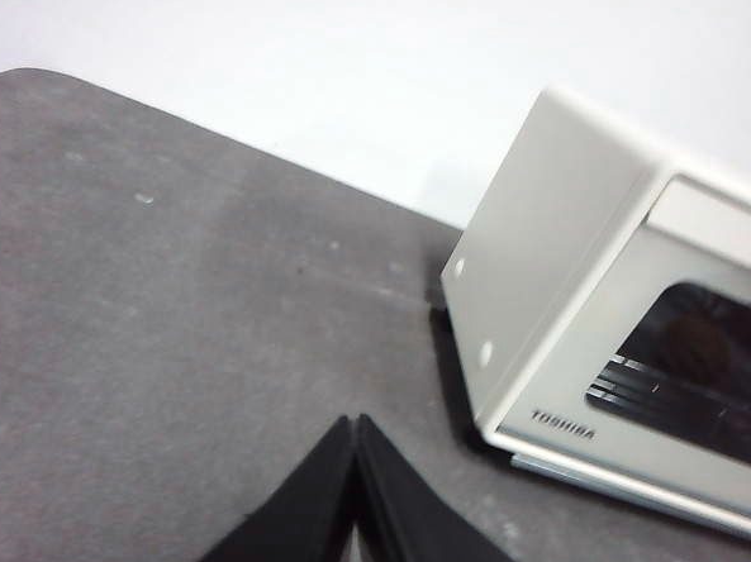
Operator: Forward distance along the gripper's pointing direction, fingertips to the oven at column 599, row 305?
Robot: about 17.0cm
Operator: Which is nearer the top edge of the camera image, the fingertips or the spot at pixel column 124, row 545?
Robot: the fingertips
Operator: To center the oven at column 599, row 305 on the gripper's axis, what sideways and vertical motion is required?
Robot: 12.4cm right / 3.9cm down
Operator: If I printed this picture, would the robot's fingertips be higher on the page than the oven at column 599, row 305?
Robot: no
